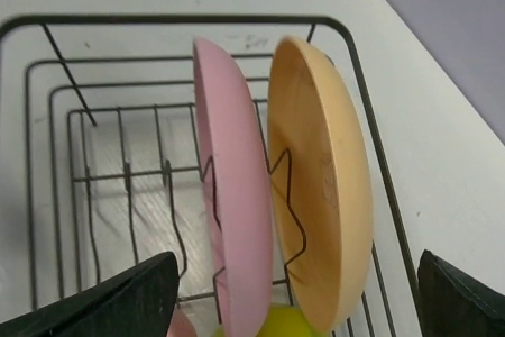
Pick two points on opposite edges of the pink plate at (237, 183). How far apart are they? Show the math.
Actual span ≈ 15.5 cm
Edge pixels: (219, 47), (255, 334)
Span in pixels = √((255 − 219)² + (334 − 47)²) = 289 px
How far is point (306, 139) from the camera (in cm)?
32.2
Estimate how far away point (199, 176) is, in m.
0.399
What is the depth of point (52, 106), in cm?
38.6
